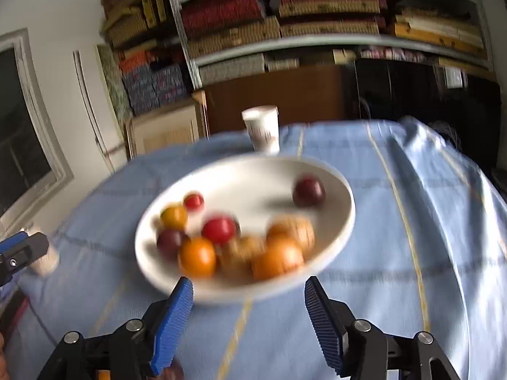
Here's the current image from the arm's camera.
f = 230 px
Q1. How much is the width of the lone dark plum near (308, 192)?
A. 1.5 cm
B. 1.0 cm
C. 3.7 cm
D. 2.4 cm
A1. C

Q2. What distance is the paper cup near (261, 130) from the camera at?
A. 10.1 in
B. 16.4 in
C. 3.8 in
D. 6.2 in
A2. B

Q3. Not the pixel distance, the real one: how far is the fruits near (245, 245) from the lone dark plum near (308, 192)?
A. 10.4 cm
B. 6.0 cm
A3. A

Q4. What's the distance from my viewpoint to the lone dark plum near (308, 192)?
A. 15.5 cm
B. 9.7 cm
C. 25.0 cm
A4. C

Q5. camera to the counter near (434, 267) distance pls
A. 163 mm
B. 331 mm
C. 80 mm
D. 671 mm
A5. A

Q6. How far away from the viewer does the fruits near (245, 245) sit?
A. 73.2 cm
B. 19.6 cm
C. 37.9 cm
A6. B

